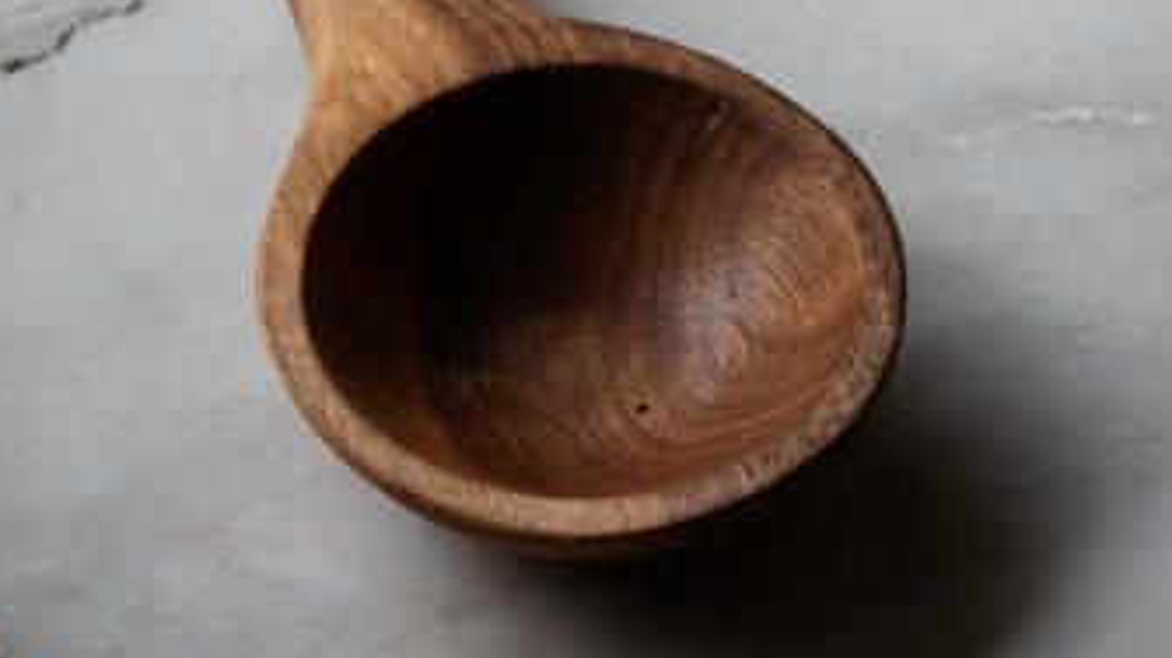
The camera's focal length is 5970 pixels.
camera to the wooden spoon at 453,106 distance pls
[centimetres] 53.0cm
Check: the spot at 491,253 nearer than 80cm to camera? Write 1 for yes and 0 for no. 1
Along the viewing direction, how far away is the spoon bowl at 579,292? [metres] 0.535m
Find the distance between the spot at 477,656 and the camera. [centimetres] 52.7cm
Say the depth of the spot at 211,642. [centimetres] 53.0cm
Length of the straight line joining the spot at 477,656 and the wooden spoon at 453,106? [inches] 1.9in
